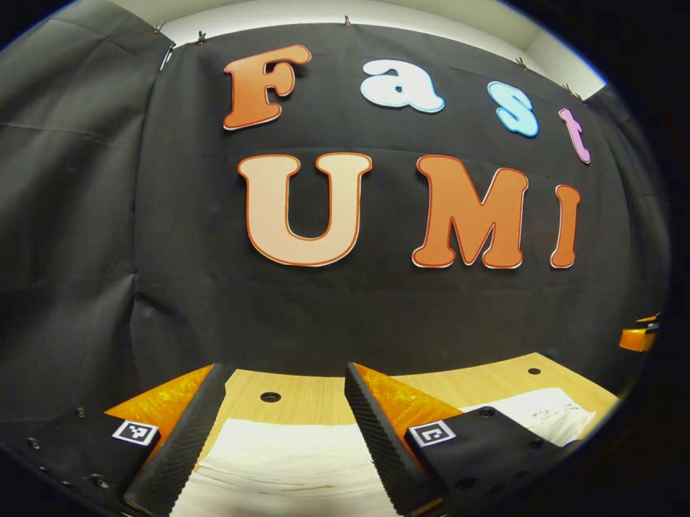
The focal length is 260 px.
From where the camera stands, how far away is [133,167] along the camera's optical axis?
53.3cm

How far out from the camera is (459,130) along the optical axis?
2.057ft

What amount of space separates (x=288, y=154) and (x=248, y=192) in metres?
0.164

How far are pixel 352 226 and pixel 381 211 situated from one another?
91mm

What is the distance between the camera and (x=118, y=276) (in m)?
0.492

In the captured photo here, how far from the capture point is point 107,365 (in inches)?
15.90

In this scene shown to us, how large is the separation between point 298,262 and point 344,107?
1.733 ft

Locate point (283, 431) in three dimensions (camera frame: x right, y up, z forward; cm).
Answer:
(-8.7, -35.8, 35.9)

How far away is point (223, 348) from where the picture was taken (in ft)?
2.247

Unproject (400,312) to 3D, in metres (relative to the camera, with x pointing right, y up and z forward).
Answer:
(0.162, -0.171, 0.705)

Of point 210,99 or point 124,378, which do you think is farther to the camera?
point 210,99

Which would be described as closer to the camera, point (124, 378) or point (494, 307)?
point (124, 378)

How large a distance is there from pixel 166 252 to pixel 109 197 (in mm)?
257

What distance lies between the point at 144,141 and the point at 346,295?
33.36 inches

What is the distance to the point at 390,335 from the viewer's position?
0.715 metres

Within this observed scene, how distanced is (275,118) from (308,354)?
2.627 ft

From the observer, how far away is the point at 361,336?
0.712m

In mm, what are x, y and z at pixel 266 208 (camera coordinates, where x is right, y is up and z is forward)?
(-206, 153, 648)

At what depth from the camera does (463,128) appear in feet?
2.055

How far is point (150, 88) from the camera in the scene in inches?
20.58
